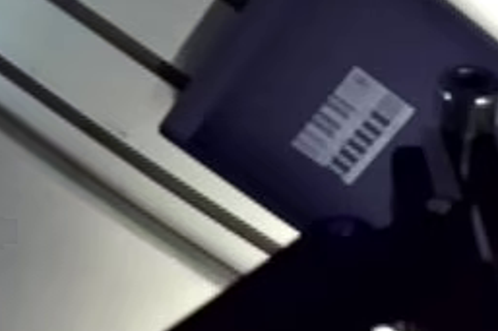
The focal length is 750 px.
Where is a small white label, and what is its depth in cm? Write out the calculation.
Pixel: (361, 117)
Endpoints: (320, 164), (386, 88)
Size in the image = √((386 − 320)² + (164 − 88)²) = 101 px
Actual size ≈ 4.9 cm
Depth = focal length × actual size / size in the image = 750 × 4.9 / 101 = 36.4 cm
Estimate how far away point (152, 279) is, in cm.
38.2
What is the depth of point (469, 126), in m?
0.168
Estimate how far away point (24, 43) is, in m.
0.355
